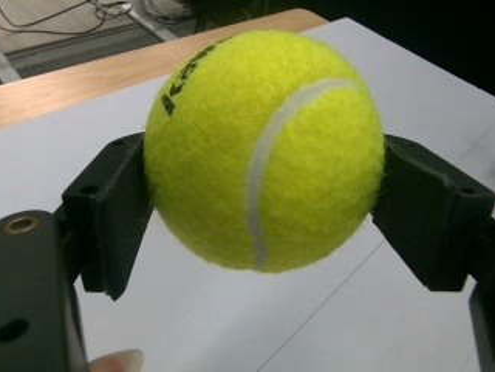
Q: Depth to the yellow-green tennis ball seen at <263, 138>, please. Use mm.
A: 77 mm
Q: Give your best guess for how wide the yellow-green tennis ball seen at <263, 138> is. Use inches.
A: 2.5 in
